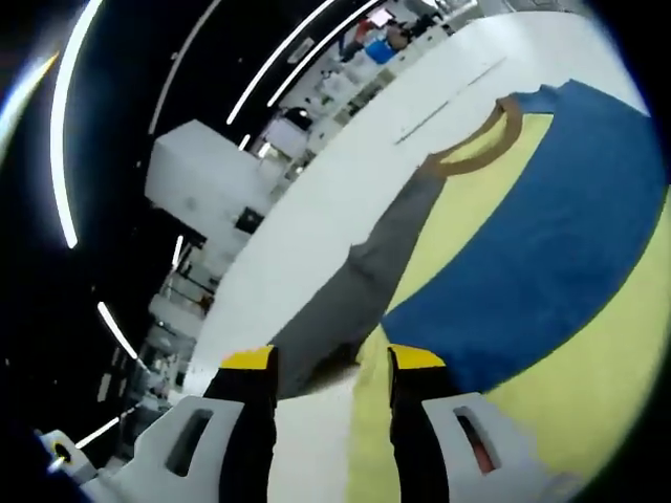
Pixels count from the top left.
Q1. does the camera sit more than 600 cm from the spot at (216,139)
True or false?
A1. False.

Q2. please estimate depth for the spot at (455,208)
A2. About 16.2 cm.

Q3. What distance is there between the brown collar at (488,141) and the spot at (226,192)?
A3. About 286.6 cm.

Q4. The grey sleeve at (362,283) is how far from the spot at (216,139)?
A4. About 361.0 cm.

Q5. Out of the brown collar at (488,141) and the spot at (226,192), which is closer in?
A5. The brown collar at (488,141).

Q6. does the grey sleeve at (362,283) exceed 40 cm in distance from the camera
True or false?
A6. False.

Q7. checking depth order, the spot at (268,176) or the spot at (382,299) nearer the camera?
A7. The spot at (382,299).

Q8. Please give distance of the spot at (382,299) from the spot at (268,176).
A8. About 262.0 cm.

